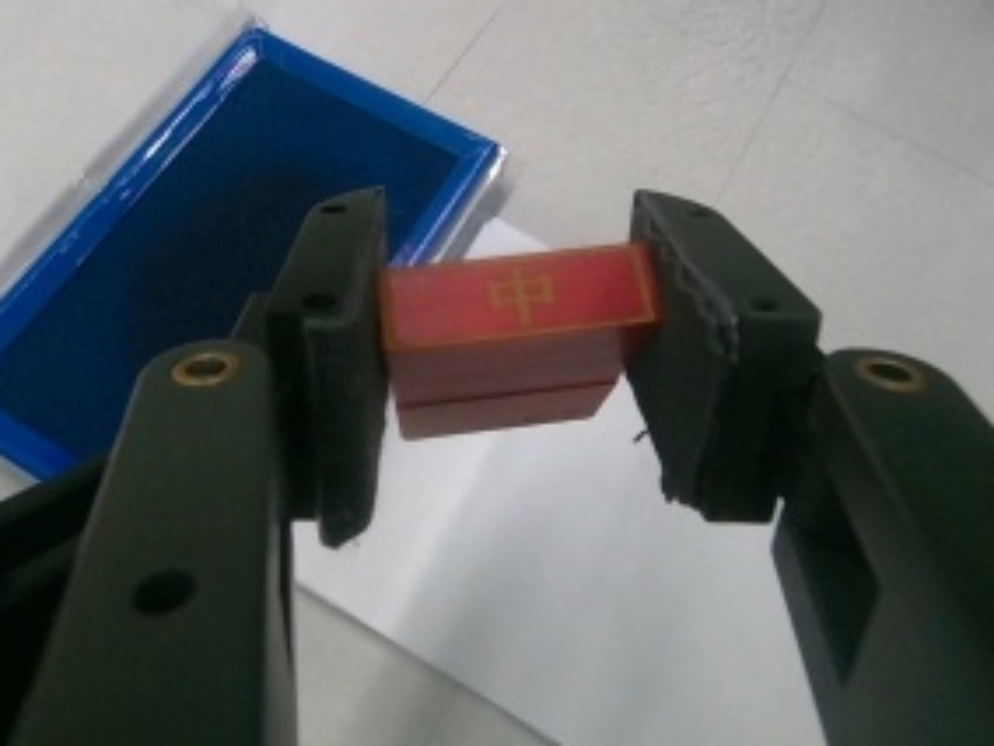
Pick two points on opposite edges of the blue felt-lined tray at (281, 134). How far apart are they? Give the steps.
True size ≈ 13.0 cm
Edge pixels: (37, 471), (384, 92)
Apparent size = √((384 - 37)² + (471 - 92)²) = 514 px
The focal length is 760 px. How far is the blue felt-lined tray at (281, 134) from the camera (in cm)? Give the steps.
Depth = focal length × true size / apparent size = 760 × 13.0 / 514 = 19.2 cm
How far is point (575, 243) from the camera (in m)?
0.215
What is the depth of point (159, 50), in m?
0.234
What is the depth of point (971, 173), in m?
0.235
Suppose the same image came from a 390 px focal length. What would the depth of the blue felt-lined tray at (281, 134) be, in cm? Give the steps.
Depth = focal length × true size / apparent size = 390 × 13.0 / 514 = 9.9 cm
